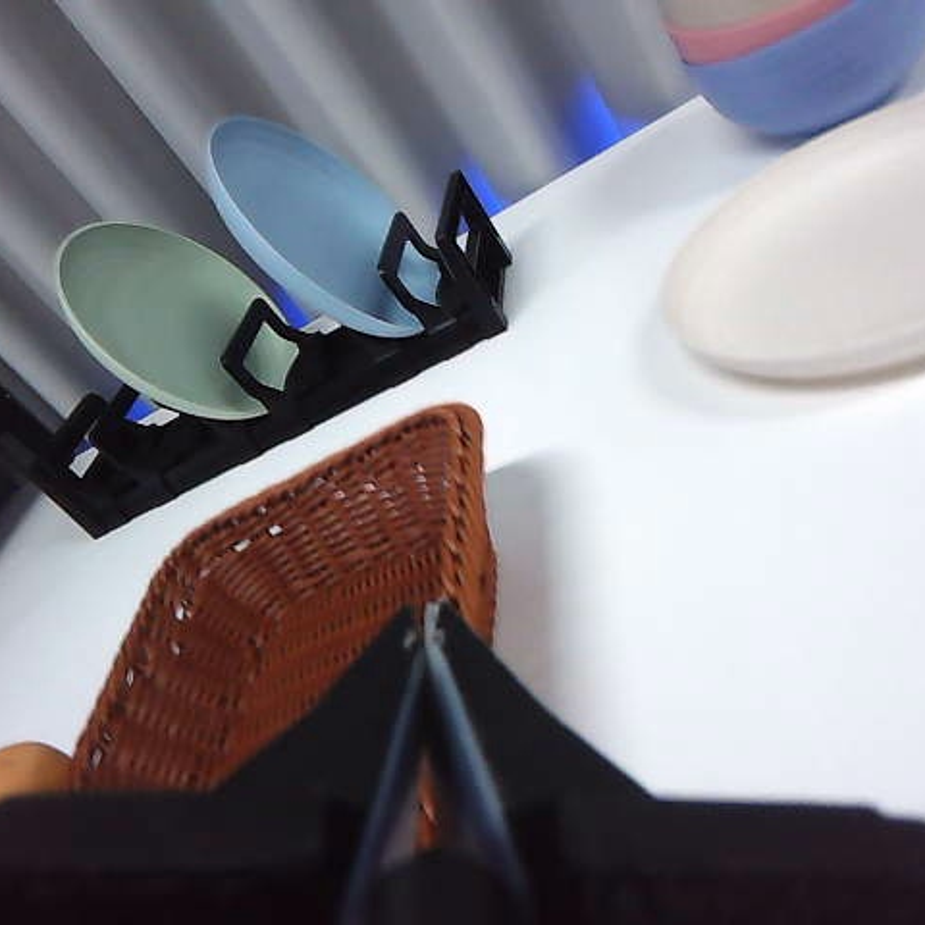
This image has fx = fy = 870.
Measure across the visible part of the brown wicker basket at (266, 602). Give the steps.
True size: about 19.8 cm
Edges: (89, 718), (485, 508)
Size in pixels = sqrt((485 - 89)^2 + (718 - 508)^2) = 448 px
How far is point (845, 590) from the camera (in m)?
0.29
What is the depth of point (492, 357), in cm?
57.6
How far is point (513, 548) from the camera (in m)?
0.41
